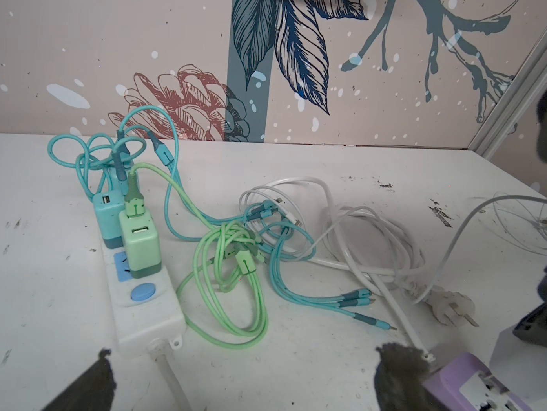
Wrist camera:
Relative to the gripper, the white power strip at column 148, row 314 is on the left.
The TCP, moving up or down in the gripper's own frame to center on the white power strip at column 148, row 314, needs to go 7.1 centimetres down.
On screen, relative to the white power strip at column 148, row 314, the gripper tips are lower.
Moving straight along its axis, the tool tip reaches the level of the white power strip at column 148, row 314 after 9.6 centimetres.
